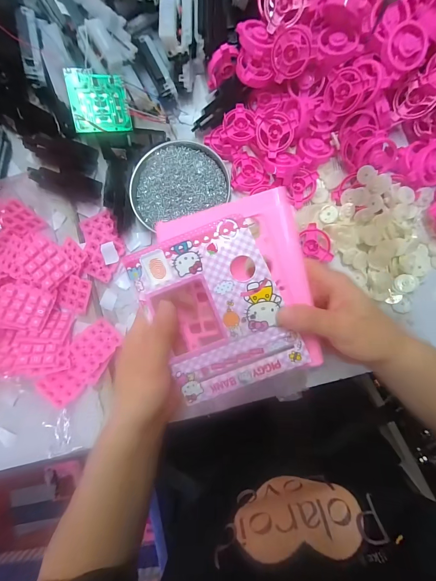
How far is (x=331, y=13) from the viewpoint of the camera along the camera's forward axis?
1.073ft

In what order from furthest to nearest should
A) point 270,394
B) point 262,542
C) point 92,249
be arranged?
point 92,249
point 270,394
point 262,542

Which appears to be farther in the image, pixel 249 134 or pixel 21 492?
pixel 21 492

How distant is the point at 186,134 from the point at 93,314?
29.6cm

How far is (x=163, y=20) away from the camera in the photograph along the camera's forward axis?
334 mm

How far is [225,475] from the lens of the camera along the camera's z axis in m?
0.392

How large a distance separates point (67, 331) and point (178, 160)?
28.0cm

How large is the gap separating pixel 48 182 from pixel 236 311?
357 millimetres

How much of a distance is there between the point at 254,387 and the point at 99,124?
1.341ft

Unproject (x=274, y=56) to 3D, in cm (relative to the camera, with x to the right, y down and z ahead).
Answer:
(7.1, -29.3, 33.6)

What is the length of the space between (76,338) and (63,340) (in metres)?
0.015

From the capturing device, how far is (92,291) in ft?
1.253

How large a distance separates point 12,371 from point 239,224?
33.1 centimetres

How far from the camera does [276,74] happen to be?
0.349 meters

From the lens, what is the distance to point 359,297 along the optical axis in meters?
0.230

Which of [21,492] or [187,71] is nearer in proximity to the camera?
[187,71]

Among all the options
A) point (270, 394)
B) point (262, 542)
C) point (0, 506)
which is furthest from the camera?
point (0, 506)

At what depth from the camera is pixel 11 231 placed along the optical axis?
0.369 meters

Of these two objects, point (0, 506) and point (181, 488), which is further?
point (0, 506)

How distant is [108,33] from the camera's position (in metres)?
0.348

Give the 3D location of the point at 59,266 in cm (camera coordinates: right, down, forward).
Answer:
(-20.9, -3.1, 35.3)

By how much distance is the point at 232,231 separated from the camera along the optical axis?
22.2 cm

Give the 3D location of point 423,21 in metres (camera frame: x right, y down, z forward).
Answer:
(0.234, -0.306, 0.304)
